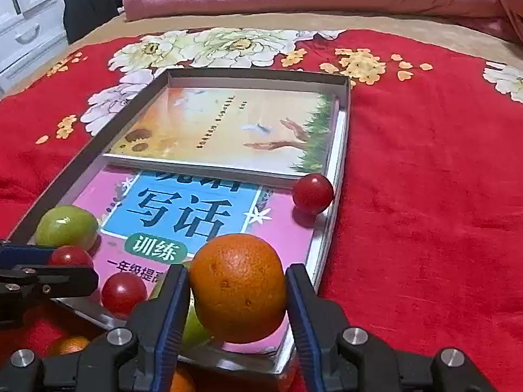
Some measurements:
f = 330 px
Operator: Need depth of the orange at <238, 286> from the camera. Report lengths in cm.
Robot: 10.5 centimetres.
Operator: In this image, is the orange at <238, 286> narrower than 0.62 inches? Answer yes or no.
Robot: No.
